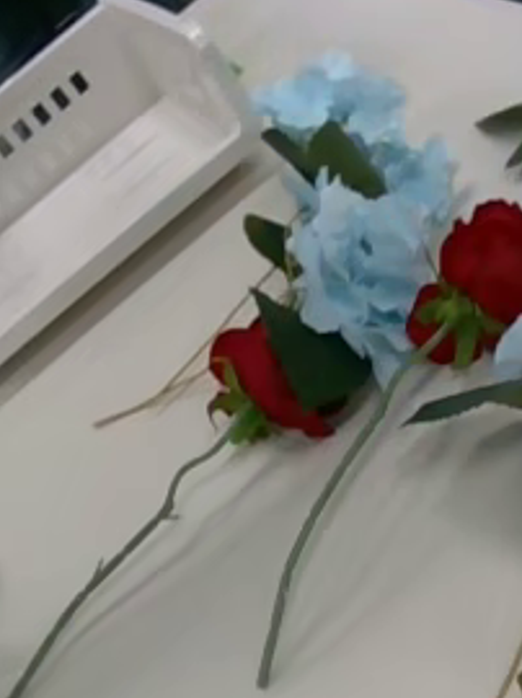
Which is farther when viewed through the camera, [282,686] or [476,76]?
[476,76]

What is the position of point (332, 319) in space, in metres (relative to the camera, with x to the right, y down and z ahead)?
(0.041, -0.016, 0.591)

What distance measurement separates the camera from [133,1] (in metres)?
0.98

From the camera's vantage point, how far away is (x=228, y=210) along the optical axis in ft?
2.91

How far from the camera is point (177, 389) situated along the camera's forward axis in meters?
0.75

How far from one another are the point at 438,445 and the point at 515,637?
138 millimetres

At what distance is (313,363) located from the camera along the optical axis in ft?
1.89

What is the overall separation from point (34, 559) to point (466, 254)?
1.179 ft

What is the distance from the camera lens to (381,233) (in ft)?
2.04

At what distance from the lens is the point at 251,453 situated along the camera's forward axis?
2.162 ft

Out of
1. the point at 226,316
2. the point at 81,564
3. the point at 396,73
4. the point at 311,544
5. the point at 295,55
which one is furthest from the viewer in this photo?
the point at 295,55

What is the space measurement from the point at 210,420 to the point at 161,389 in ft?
0.23

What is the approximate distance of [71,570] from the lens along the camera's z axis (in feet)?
2.21

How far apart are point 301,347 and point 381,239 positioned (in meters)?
0.09

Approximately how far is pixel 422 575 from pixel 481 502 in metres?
0.05

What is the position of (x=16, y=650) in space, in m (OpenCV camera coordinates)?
(-0.158, 0.195, 0.649)

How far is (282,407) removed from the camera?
615mm

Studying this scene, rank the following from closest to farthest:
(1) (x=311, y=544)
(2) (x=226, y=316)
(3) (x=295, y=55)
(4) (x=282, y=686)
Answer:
(4) (x=282, y=686), (1) (x=311, y=544), (2) (x=226, y=316), (3) (x=295, y=55)

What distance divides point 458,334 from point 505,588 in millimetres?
162

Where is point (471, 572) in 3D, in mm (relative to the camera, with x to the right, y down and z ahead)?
(108, 114, 507)

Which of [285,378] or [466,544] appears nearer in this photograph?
[466,544]

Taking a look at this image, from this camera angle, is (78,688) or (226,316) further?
(226,316)

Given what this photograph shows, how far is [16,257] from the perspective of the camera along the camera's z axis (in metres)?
1.02
